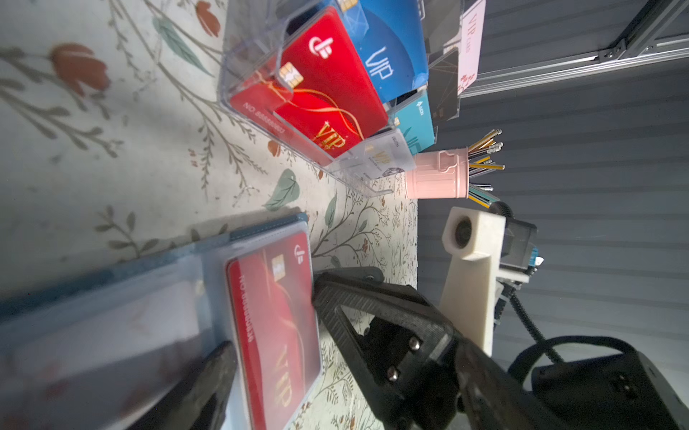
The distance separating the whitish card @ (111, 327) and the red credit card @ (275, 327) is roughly 6cm.
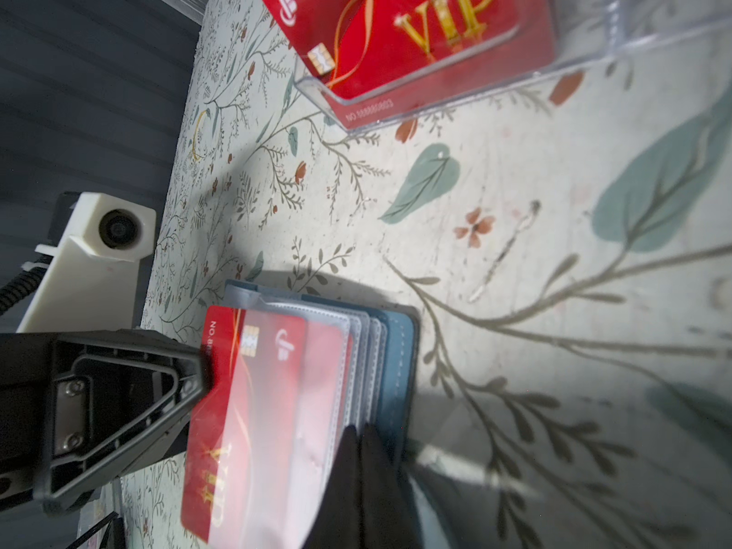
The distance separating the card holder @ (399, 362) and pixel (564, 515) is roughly 5cm.
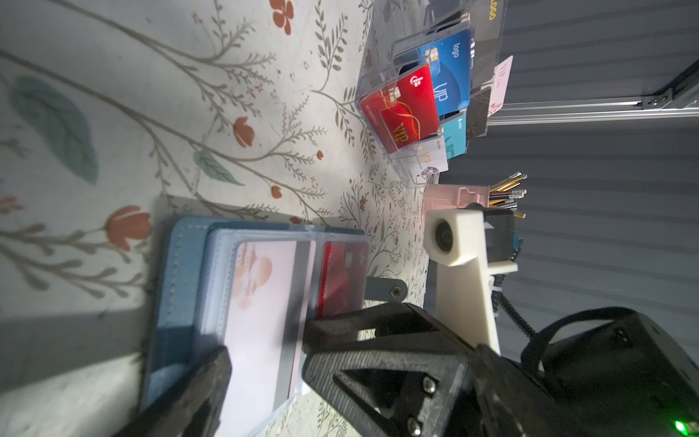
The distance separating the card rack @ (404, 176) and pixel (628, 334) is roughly 25cm.
